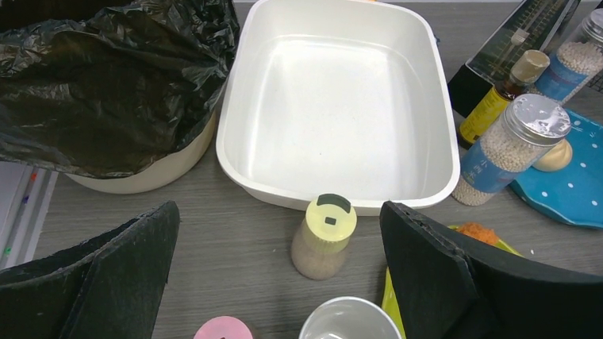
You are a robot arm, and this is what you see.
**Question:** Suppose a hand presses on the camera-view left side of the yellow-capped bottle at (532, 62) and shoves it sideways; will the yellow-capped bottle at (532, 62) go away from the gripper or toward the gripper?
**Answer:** away from the gripper

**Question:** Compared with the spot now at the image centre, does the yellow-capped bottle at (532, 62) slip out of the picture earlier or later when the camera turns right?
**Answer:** later

